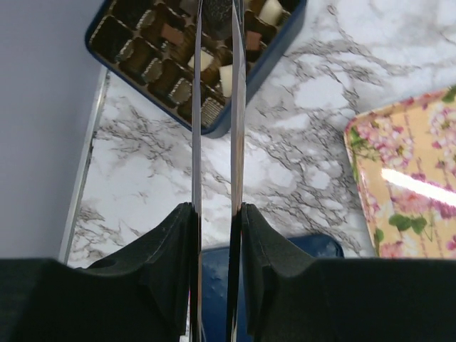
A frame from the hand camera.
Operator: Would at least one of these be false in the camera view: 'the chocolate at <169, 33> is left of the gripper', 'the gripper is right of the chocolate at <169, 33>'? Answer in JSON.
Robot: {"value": "no"}
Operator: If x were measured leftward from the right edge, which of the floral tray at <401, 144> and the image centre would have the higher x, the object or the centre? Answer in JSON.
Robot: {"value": "the centre"}
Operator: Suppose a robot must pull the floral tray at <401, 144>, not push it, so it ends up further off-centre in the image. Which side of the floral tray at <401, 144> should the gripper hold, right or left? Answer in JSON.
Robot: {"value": "right"}
